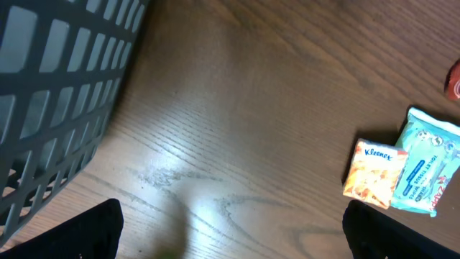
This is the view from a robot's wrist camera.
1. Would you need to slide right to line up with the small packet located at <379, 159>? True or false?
True.
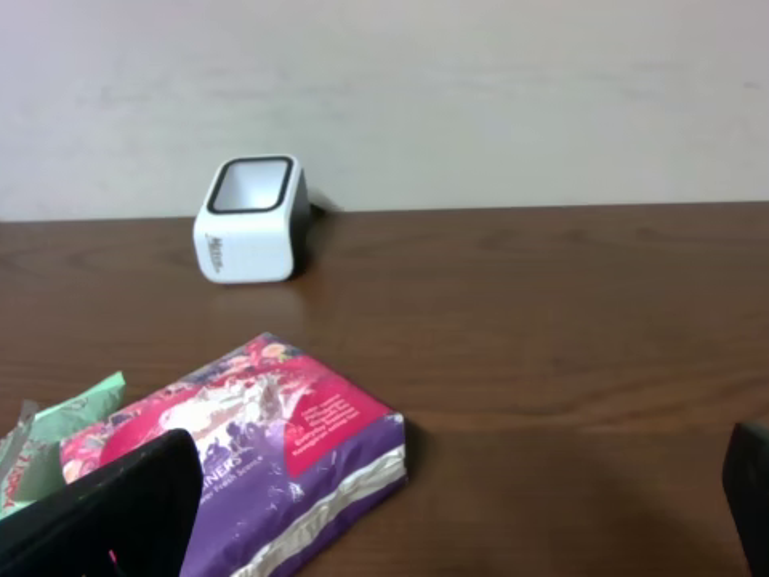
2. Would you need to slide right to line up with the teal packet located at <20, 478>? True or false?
False.
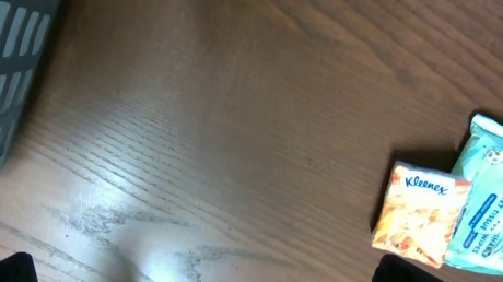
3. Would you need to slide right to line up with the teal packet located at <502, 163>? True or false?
True.
